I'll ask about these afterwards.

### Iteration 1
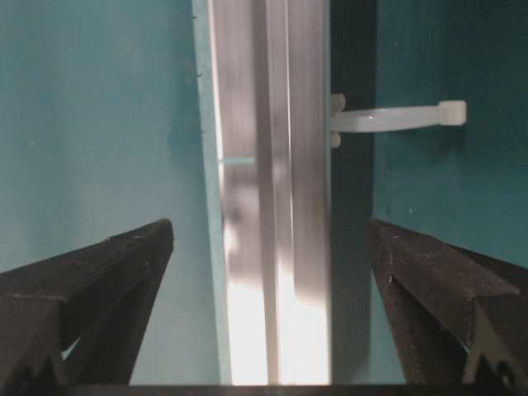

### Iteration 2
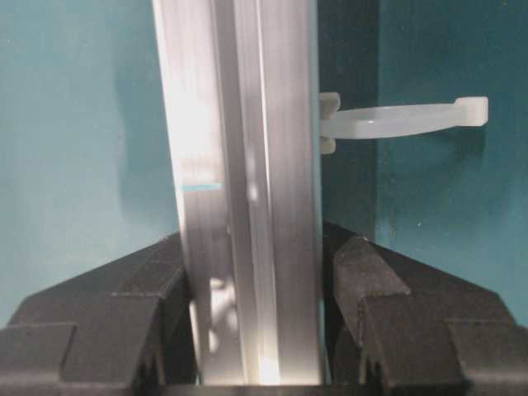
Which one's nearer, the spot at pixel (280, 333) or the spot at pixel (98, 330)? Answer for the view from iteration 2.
The spot at pixel (98, 330) is in front.
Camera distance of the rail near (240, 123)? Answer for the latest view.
4.6 inches from the camera.

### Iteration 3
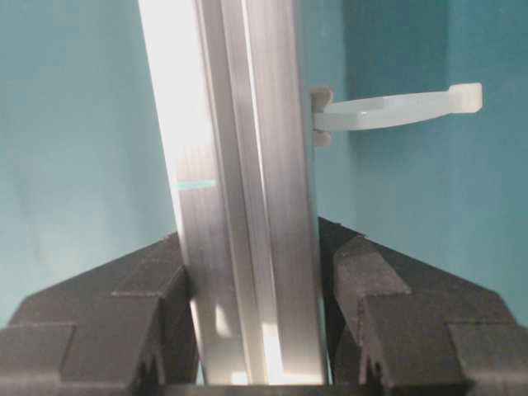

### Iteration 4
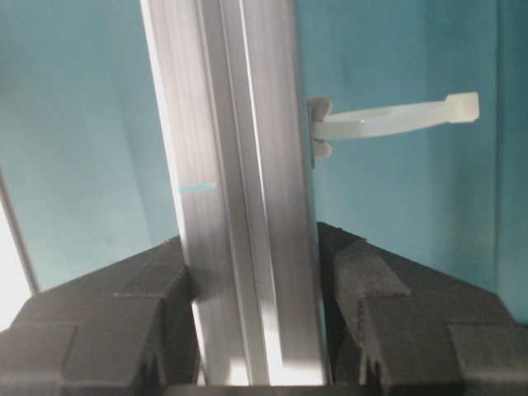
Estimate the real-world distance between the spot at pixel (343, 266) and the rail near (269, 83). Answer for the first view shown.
My estimate is 3.7 inches.
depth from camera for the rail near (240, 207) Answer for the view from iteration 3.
Depth: 4.8 inches.
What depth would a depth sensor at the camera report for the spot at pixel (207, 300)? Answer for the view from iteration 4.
Somewhere near 5.0 inches.
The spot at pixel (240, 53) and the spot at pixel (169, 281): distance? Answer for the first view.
About 4.2 inches, straight-line.
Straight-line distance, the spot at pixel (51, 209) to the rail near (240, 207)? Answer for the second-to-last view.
10.1 inches or so.
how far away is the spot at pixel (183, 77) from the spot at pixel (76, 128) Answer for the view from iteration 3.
~9.0 inches
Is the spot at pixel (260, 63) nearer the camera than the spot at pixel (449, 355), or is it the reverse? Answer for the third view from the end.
The spot at pixel (449, 355) sits closer.
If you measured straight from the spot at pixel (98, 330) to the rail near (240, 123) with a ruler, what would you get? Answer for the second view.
About 2.1 inches, straight-line.
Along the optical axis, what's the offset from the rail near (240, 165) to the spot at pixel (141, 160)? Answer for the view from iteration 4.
15.3 inches, approximately.
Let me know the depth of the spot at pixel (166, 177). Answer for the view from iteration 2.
It's 6.6 inches away.
